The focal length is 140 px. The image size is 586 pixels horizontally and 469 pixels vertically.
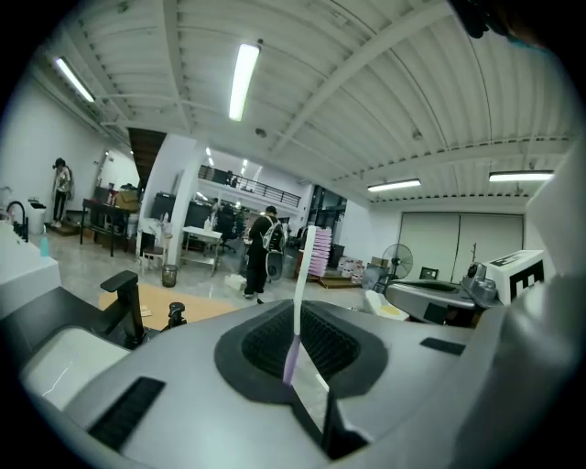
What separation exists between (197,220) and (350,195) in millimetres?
4185

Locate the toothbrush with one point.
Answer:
(301, 281)

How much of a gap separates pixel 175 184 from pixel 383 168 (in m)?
5.185

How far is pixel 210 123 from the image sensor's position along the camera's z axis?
80.93 inches

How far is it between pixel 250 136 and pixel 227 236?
247.0cm

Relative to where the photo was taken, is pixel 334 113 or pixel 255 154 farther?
pixel 255 154

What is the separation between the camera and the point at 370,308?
183.6 cm

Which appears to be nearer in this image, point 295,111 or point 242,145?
point 295,111

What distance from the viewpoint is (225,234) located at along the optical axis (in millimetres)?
3411

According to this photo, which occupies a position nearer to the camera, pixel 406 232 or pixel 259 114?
pixel 259 114

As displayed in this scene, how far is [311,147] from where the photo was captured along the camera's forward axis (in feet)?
8.204

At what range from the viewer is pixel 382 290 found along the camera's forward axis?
3.133m

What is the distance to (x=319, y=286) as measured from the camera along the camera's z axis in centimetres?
325.3

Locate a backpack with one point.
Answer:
[274,260]

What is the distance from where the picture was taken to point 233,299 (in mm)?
1827

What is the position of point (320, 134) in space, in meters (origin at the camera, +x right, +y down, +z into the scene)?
(0.442, -1.674, 2.037)

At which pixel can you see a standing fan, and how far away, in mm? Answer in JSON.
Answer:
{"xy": [396, 262], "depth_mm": 2625}

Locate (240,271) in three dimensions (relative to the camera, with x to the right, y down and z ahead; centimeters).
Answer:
(-117.2, 84.1, 280.0)

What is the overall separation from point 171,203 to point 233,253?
184.4 centimetres

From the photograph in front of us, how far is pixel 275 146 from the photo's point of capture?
8.759 ft
